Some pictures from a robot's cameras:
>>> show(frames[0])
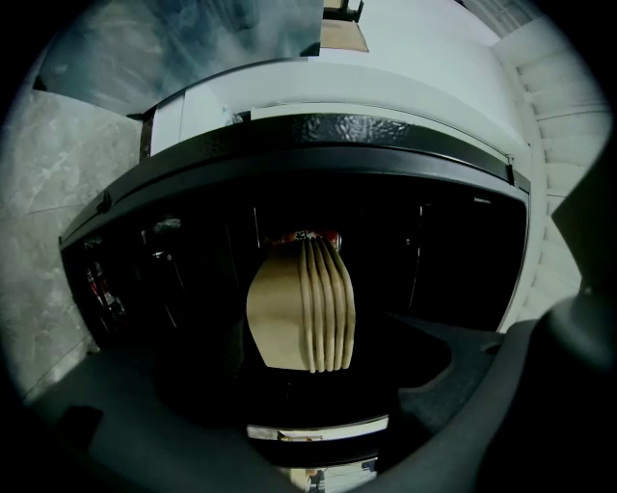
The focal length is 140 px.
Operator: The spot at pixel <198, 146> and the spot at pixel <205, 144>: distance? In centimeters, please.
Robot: around 0.6 centimeters
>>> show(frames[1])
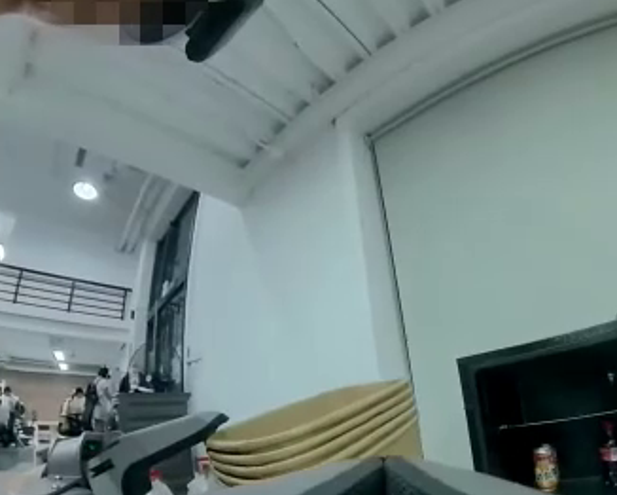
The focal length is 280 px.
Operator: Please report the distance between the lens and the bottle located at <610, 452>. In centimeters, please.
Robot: around 30.0 centimeters
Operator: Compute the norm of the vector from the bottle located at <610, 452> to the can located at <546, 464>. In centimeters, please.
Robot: around 16.8 centimeters
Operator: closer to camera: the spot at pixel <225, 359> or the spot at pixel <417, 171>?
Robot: the spot at pixel <417, 171>
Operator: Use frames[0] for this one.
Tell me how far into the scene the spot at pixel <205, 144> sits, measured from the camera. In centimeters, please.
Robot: around 7.2 centimeters
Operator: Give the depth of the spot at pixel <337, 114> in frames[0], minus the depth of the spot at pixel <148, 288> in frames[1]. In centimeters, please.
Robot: -621.6 centimeters
